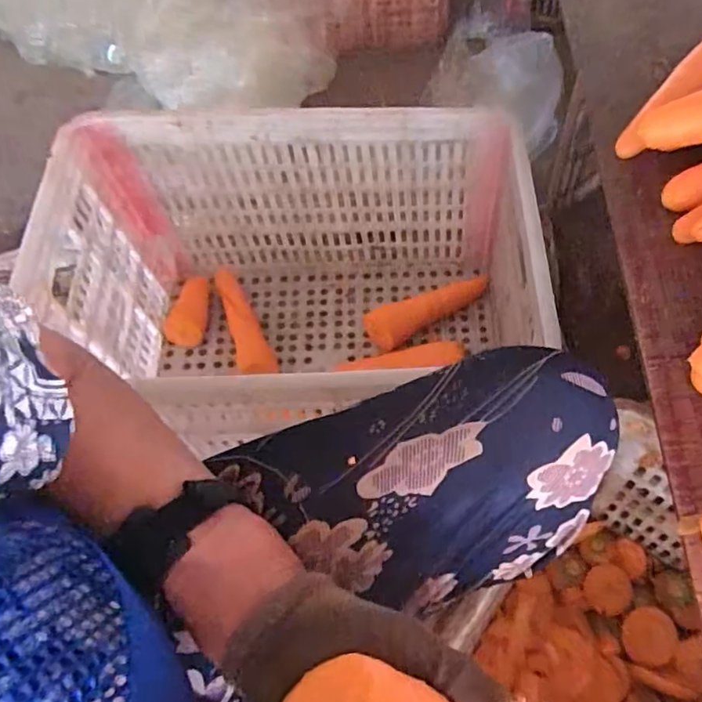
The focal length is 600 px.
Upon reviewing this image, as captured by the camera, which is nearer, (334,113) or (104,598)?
(104,598)

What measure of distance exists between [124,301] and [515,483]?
0.613 metres

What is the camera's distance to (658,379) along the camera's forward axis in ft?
1.423

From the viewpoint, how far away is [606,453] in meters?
0.345

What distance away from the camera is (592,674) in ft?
1.928

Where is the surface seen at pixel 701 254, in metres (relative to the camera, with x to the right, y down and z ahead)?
(0.310, -0.083, 0.481)

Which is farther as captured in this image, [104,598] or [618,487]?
[618,487]

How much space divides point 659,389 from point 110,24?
1122 mm

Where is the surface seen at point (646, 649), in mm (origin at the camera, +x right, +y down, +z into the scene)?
(332, 336, 602)

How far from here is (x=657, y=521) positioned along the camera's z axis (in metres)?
0.603

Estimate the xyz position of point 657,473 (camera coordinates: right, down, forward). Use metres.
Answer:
(0.305, 0.123, 0.539)

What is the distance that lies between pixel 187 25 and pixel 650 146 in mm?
840

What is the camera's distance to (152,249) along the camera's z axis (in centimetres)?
91.4

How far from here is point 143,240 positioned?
90.4 cm

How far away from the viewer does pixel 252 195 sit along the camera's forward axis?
2.741ft

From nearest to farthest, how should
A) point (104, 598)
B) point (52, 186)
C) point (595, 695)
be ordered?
point (104, 598), point (595, 695), point (52, 186)

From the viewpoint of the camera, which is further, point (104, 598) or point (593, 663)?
point (593, 663)

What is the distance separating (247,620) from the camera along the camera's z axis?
320 millimetres

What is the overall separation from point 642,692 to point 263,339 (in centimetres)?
65.6

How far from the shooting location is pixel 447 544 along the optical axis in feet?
1.141

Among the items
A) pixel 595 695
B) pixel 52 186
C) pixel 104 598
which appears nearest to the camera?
pixel 104 598

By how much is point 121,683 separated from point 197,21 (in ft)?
3.425

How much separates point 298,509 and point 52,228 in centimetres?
47.1
